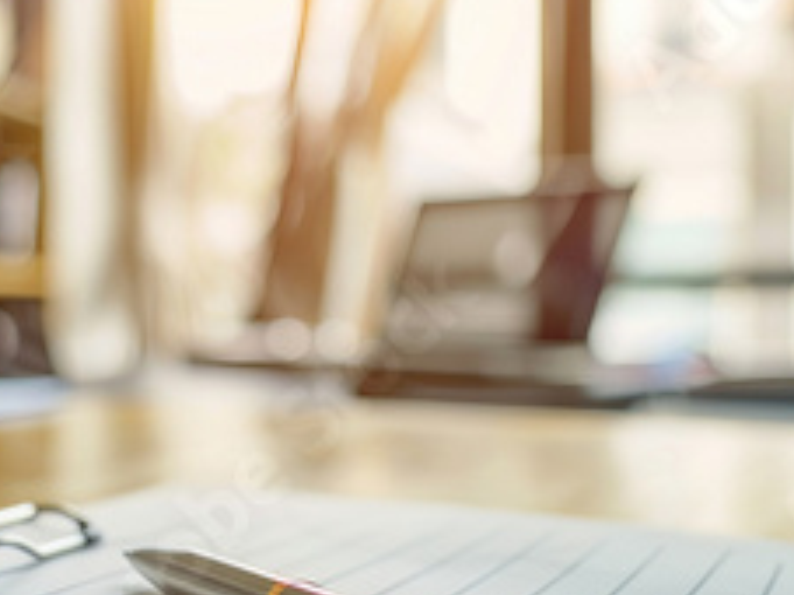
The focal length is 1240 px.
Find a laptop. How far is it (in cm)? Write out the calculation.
Pixel: (501, 302)
Endpoints: (358, 386), (627, 208)
Apparent size = sqrt((627 - 358)^2 + (386 - 208)^2) = 323 px
Actual size: about 32.5 cm
Distance from the camera = focal length * actual size / apparent size = 1240 * 32.5 / 323 = 124.8 cm
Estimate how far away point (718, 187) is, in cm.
166.8
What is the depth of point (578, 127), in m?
1.78
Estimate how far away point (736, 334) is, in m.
1.72
